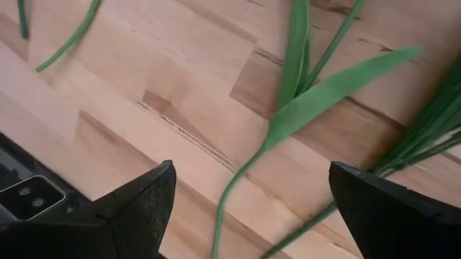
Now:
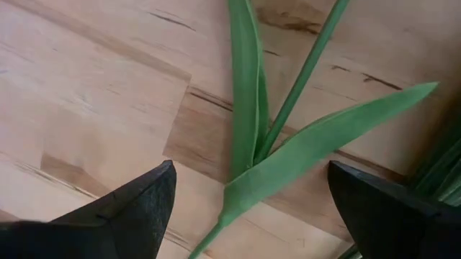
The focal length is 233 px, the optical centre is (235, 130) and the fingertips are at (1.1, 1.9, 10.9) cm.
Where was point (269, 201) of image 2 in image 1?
[301, 139]
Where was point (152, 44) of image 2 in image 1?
[235, 16]
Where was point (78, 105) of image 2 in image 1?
[178, 56]
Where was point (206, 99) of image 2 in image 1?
[266, 57]
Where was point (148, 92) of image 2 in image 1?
[227, 49]
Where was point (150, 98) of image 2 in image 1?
[227, 53]
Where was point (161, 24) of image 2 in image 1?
[242, 2]
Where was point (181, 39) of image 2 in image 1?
[255, 13]
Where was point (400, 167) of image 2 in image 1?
[403, 119]
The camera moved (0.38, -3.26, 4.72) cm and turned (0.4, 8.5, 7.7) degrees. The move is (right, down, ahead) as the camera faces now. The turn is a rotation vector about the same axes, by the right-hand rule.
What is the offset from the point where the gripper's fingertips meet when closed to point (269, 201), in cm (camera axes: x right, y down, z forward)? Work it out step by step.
Same point in image 1: (301, 139)
Lens distortion: small
With the camera's turn undone = (301, 139) rotated by (-0.4, -8.5, -7.7) degrees = (266, 134)
Parallax in y = 134 - 201 = -67 px
Pixels from centre = 134 - 130 = 4 px
Depth = (focal length * move down - pixels from centre * move ahead) / parallax = (233 * (-3.26) - 4 * 4.72) / (-67) = (-759.58 - 18.88) / (-67) = -778.46 / (-67) = 11.6 cm
Right of the camera = (x - centre x) * depth / focal length = (269 - 235) * 11.6 / 233 = 1.7 cm
Down from the camera = (y - centre y) * depth / focal length = (201 - 130) * 11.6 / 233 = 3.5 cm
From the fingertips = (right, down, depth) - fingertips = (1.7, 3.5, 11.6) - (1.1, 1.9, 10.9) = (0.6, 1.6, 0.7) cm
Between the fingers? no
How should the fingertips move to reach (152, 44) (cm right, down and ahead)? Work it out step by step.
Same point in image 1: (235, 16)
Lens distortion: small
With the camera's turn undone = (235, 16) rotated by (-0.4, -8.5, -7.7) degrees = (185, 20)
Parallax in x = 185 - 152 = 33 px
Pixels from centre = 185 - 235 = -50 px
Depth = (focal length * move right - pixels from centre * move ahead) / parallax = (233 * 0.38 - (-50) * 4.72) / 33 = (88.54 - (-236)) / 33 = 324.54 / 33 = 9.8 cm
Right of the camera = (x - centre x) * depth / focal length = (152 - 235) * 9.8 / 233 = -3.5 cm
Down from the camera = (y - centre y) * depth / focal length = (44 - 130) * 9.8 / 233 = -3.6 cm
From the fingertips = (right, down, depth) - fingertips = (-3.5, -3.6, 9.8) - (1.1, 1.9, 10.9) = (-4.6, -5.5, -1.1) cm
Between the fingers? no
